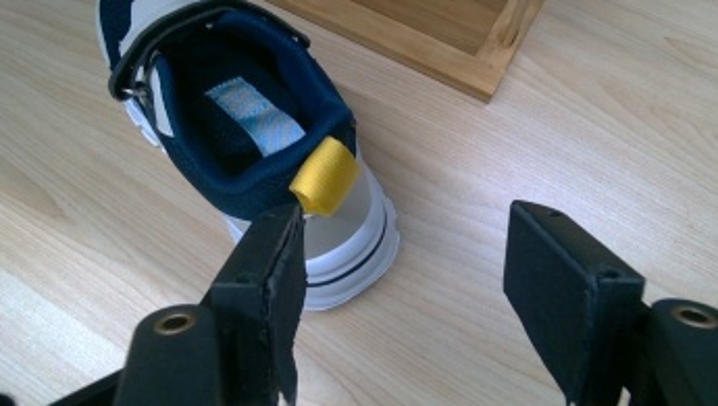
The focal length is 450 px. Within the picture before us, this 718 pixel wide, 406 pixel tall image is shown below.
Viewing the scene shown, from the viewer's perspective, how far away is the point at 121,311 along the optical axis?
0.239m

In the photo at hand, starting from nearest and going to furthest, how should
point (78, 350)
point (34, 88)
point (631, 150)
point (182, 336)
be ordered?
1. point (182, 336)
2. point (78, 350)
3. point (631, 150)
4. point (34, 88)

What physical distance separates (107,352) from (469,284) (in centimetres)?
19.0

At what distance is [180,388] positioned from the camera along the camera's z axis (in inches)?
2.19

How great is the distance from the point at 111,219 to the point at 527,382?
239 millimetres

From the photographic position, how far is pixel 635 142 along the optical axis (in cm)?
26.1

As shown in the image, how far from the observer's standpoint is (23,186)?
264 mm

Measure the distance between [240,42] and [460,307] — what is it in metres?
0.173

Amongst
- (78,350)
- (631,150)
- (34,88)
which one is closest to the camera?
(78,350)

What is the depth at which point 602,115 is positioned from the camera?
26.7cm

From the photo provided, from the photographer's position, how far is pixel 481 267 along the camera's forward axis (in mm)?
239

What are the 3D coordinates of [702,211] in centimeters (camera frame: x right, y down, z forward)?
(19.2, 0.5, 24.5)

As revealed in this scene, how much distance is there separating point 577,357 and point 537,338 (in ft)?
0.047

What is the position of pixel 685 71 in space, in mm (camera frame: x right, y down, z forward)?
(205, -82, 276)

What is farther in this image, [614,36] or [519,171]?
[614,36]

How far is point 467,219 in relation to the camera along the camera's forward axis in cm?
24.9

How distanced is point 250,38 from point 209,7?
0.073 feet

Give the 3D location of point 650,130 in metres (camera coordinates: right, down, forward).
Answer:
(0.173, -0.043, 0.263)

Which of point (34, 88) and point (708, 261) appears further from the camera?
point (34, 88)

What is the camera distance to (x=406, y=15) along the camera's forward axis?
0.290 metres

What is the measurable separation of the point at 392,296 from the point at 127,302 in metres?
0.140

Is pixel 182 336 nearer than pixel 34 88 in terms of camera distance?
Yes

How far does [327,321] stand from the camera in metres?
0.233
